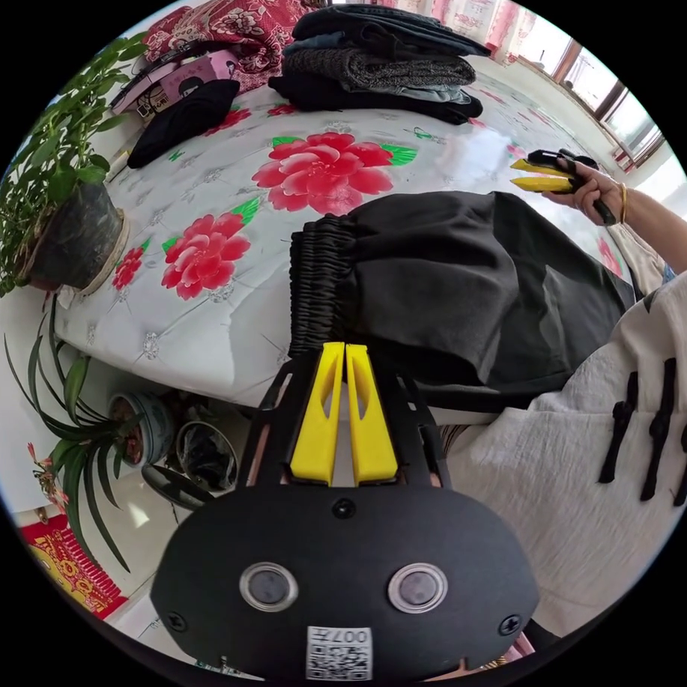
Along the camera's viewing axis, the point at [437, 185] is 258 mm out.
The camera sees the point at [308, 174] at a depth of 258 mm.
Looking through the camera, the point at [196, 289] is about 226 mm away.
Relative to the camera, the point at [488, 185] sits at a depth of 269 mm.
The camera sees the point at [301, 459] at a depth of 63 mm.
The distance from the camera to the point at [246, 207] exceeds that to the point at [324, 246] by 72 mm.
